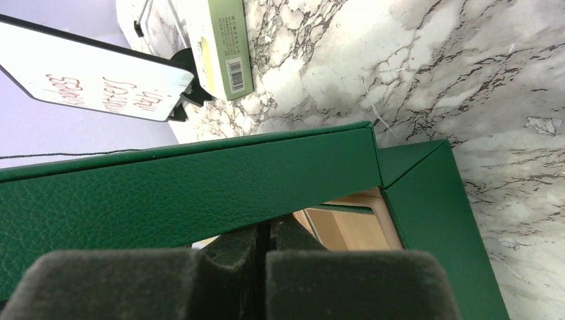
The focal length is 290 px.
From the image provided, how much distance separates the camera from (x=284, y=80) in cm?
24.7

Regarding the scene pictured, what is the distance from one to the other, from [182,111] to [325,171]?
1.474ft

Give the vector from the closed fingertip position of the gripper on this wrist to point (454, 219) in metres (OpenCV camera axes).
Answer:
(0.094, 0.011, 0.001)

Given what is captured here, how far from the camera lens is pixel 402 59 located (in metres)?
0.158

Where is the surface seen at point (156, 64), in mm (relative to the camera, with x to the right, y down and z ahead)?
(-135, -103, 304)

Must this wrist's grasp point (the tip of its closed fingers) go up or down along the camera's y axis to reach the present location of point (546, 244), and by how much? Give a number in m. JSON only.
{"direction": "down", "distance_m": 0.021}

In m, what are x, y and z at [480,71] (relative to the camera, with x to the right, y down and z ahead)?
(0.090, -0.041, 0.131)

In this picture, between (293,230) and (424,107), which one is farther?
(424,107)

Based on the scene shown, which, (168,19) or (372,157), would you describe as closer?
(372,157)

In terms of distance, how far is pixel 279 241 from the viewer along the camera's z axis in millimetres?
83

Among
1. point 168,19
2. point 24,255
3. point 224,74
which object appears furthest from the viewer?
point 168,19

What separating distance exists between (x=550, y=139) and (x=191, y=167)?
0.477 feet

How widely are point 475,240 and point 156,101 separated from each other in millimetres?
436

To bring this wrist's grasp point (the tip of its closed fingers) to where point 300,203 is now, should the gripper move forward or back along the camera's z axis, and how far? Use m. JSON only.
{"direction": "back", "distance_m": 0.047}

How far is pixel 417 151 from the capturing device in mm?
152

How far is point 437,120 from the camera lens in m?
0.157

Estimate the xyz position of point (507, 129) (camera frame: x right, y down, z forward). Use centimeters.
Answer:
(10.3, -1.5, 13.2)

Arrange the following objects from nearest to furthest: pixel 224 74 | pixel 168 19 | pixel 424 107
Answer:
pixel 424 107 < pixel 224 74 < pixel 168 19

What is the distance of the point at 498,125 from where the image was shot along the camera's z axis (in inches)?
5.29

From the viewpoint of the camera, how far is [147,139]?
662 millimetres

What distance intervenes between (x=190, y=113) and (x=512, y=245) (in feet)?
1.494

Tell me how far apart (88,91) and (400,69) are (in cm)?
43.0

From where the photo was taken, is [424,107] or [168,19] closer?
[424,107]

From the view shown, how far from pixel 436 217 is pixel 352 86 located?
0.321 feet

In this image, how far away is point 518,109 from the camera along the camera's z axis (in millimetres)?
126

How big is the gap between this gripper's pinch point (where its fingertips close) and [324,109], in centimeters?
10.2

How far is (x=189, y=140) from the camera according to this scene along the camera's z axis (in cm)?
56.4
